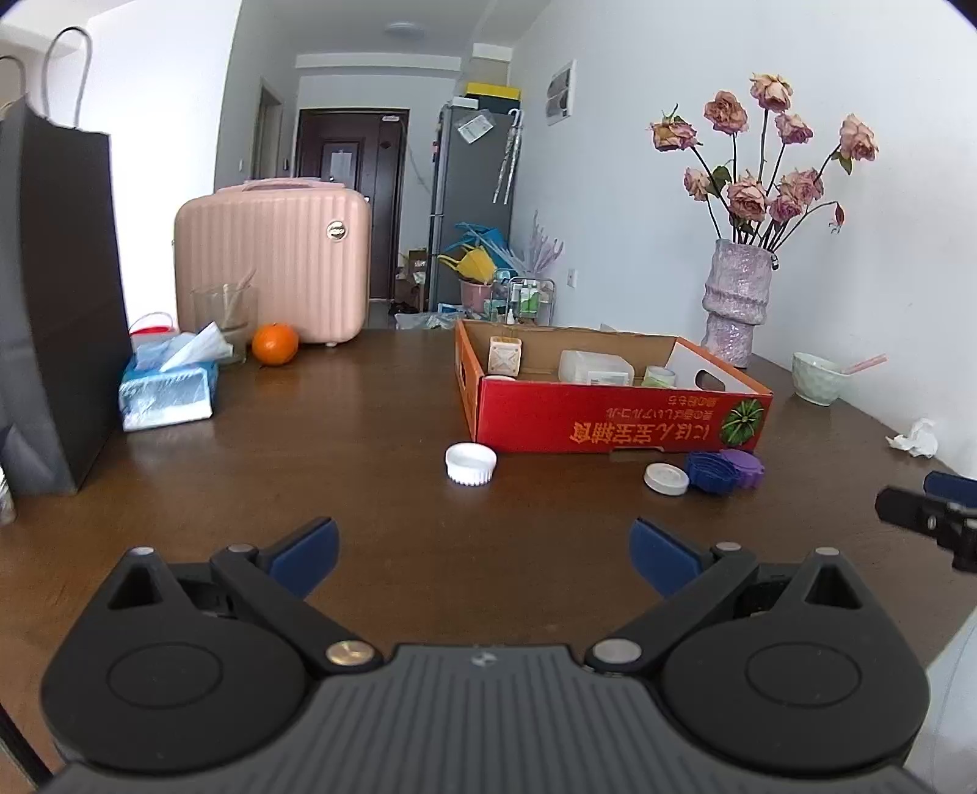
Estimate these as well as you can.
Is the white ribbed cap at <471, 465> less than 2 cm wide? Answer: No
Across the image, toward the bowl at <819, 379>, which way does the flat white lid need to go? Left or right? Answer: right
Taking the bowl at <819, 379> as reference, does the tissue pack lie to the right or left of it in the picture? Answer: left
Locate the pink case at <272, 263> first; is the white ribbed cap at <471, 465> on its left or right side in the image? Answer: right
